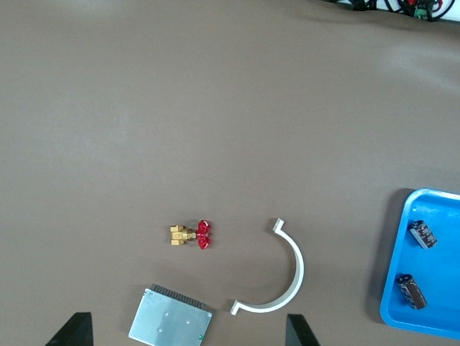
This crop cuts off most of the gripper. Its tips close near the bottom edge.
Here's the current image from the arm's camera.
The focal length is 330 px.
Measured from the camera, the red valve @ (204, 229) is 0.585 m away.
